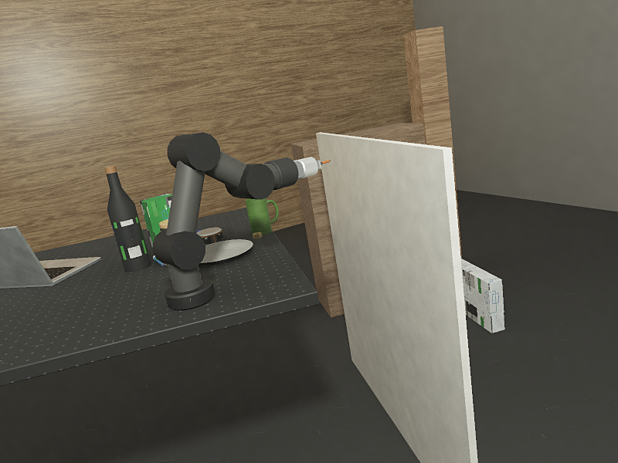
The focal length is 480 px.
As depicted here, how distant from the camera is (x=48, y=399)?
7.891 feet

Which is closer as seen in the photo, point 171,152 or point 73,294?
point 171,152

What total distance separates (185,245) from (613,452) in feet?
4.883

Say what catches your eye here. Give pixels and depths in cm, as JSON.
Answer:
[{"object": "laptop", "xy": [28, 268], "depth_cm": 134.8}, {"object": "can", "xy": [211, 234], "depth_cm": 151.9}, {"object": "bottle", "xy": [126, 225], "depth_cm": 134.1}, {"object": "plate", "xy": [225, 251], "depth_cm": 141.2}]

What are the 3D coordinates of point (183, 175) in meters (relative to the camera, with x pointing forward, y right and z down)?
(1.025, -0.268, -0.120)

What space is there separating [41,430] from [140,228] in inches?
54.69

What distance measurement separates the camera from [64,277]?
1412 millimetres

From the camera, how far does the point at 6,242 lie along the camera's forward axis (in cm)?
131.0

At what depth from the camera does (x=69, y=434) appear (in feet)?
6.855

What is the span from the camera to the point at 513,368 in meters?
2.023

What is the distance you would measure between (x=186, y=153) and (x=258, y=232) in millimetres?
552

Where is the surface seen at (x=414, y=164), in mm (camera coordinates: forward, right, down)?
(1151, 253, -160)

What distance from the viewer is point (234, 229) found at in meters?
1.663

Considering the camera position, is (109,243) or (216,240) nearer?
(216,240)

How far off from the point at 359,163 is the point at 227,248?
0.500 metres

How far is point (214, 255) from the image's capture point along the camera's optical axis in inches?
54.79

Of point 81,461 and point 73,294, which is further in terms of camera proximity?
point 81,461

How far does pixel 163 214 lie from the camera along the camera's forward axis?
1.470 metres
